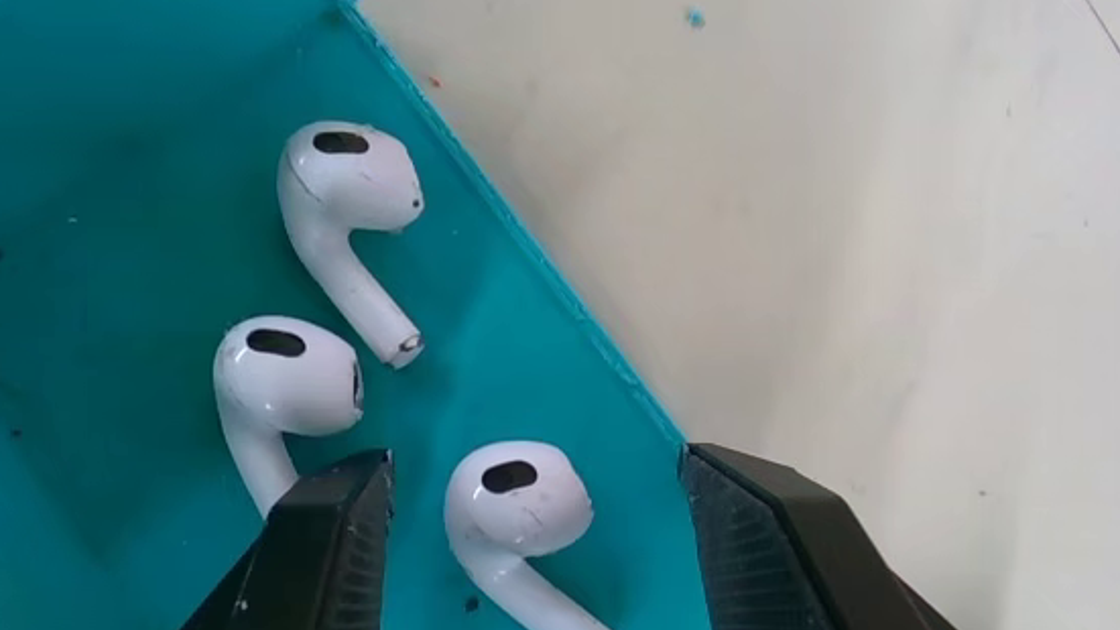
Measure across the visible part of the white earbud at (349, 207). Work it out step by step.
Actual span ≈ 2.8 cm
Edges: (349, 124), (349, 322)
Apparent span = 322 - 124 = 198 px
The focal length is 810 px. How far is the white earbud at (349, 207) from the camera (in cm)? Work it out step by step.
Distance from the camera = focal length × actual span / apparent span = 810 × 2.8 / 198 = 11.5 cm
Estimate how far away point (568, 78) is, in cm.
13.3
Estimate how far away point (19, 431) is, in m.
0.112
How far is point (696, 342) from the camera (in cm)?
12.8
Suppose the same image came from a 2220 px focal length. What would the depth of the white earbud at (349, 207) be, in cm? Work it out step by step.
Distance from the camera = focal length × actual span / apparent span = 2220 × 2.8 / 198 = 31.4 cm
